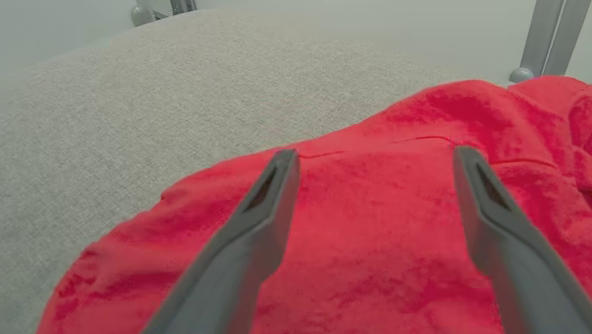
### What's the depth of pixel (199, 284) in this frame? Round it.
7 centimetres

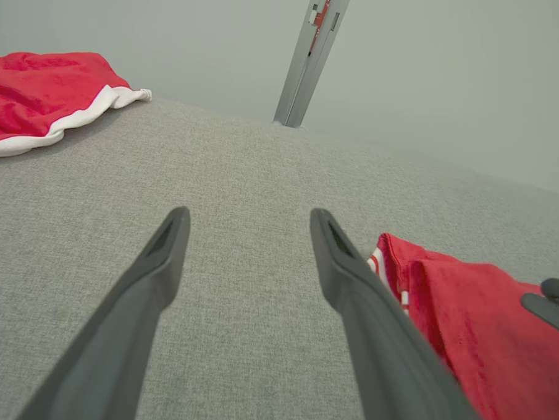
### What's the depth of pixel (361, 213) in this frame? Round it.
32 centimetres

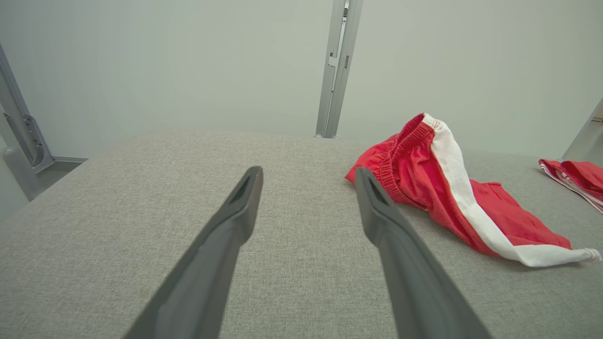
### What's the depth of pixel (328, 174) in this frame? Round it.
34 centimetres

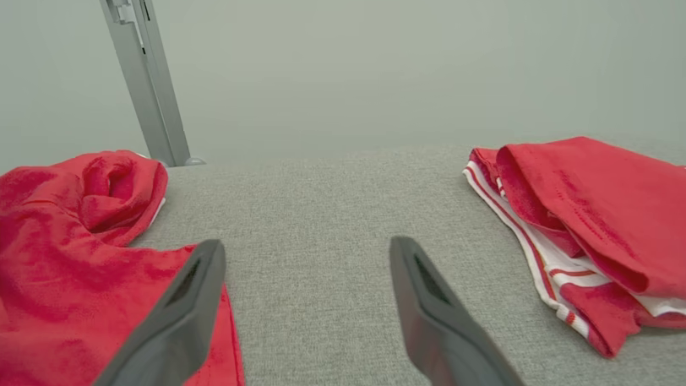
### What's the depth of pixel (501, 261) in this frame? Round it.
27 centimetres

